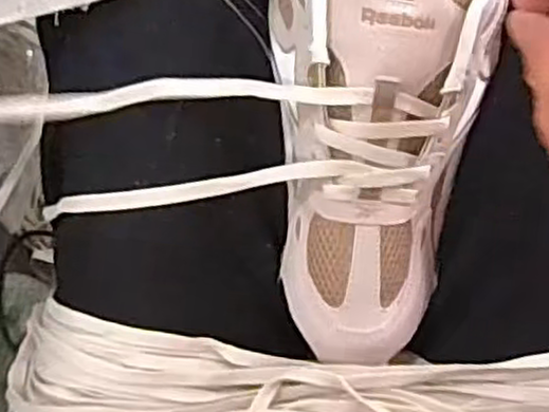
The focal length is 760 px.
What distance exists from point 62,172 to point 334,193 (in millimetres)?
149

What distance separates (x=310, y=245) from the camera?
1.267ft

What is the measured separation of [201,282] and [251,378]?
12.6 centimetres

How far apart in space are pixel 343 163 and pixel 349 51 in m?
0.054

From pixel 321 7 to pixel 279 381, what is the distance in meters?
0.184

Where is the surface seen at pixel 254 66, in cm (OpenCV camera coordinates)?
(-0.9, -6.9, 38.5)

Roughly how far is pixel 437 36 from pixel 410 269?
12.1 cm

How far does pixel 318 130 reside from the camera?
0.364m

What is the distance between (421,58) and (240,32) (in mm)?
91

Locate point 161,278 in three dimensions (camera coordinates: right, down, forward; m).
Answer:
(-0.069, 0.046, 0.495)

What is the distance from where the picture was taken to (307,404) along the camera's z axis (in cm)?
38.6

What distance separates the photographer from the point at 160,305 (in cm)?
49.7

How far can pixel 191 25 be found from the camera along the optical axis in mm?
383

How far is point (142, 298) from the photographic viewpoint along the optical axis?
19.29 inches

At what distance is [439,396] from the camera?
0.384 m

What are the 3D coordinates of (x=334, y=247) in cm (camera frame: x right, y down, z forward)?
(3.0, 2.1, 37.8)

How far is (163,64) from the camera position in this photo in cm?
39.0

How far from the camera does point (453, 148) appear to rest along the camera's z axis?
1.274ft
